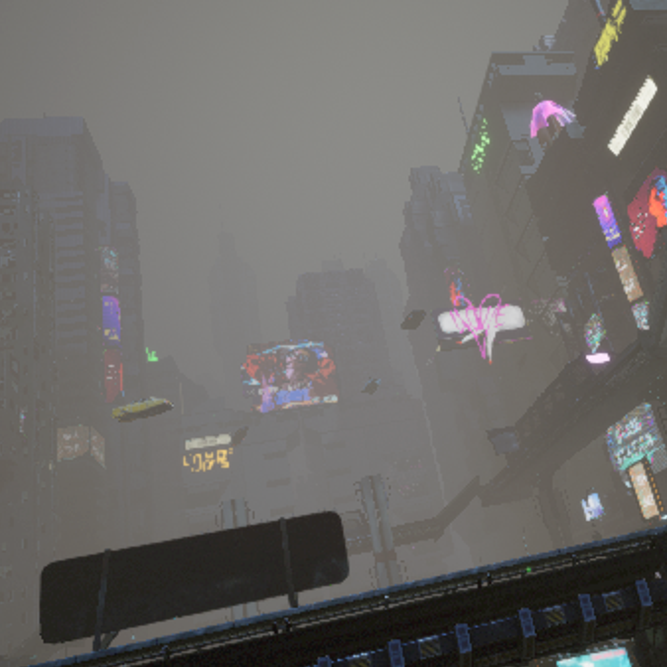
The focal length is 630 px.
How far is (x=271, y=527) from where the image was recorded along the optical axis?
59.4 ft

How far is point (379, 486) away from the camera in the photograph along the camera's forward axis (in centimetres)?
6617

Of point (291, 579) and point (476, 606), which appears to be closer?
point (476, 606)

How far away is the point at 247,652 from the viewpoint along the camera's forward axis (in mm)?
11427

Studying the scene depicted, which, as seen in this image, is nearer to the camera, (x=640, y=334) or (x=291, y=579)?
(x=291, y=579)

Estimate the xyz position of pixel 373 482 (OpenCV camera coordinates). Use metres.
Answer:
(4.78, 16.08, 66.32)

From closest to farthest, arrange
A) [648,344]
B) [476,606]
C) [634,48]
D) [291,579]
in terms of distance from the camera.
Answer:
1. [476,606]
2. [291,579]
3. [648,344]
4. [634,48]

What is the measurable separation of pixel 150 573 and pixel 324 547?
180 inches

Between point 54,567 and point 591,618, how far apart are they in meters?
13.7

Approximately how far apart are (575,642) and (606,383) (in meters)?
31.7

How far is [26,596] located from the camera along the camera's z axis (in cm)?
8266

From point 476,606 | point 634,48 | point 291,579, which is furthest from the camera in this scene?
point 634,48

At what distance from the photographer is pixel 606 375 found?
3952 centimetres

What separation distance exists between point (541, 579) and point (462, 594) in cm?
169

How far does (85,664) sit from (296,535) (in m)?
6.13

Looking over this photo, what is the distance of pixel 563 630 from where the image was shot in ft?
39.0

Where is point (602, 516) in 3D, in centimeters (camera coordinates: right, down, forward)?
(3299, 2236, 7070)

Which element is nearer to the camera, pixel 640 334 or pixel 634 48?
pixel 640 334

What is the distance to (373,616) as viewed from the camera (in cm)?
1166

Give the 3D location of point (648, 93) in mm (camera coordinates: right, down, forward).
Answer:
(25206, -18922, 48093)

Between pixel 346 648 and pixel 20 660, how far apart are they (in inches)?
1985

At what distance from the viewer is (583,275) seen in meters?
59.2

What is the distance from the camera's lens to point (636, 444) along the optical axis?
54.1 metres
